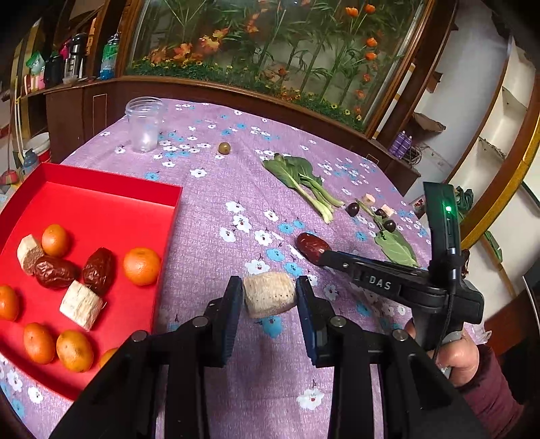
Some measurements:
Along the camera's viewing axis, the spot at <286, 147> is 51 cm out.
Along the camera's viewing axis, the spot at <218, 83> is 101 cm out.
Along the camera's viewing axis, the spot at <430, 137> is 127 cm out.
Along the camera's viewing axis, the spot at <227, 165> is 34 cm out.
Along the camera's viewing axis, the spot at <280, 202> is 32 cm out.
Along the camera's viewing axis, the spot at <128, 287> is 15 cm out.
